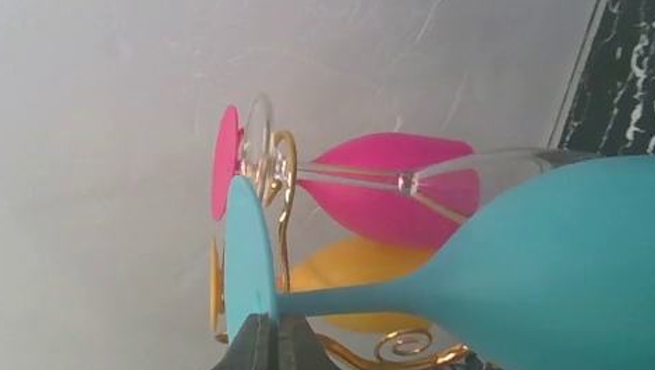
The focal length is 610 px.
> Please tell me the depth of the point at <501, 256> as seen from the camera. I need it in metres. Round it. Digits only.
0.17
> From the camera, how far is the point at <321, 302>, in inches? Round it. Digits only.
6
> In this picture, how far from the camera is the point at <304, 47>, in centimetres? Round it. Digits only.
57
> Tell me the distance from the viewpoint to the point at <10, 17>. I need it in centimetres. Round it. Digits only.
49
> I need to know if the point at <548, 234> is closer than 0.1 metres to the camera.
No
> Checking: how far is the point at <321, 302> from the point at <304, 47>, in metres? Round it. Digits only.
0.45
